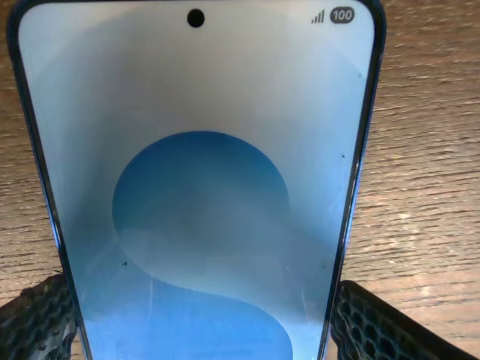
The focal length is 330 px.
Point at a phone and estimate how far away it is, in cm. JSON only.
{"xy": [197, 99], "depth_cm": 7.1}
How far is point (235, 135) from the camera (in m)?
0.074
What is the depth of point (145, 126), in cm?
7.3
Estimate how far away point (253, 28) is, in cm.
6.5
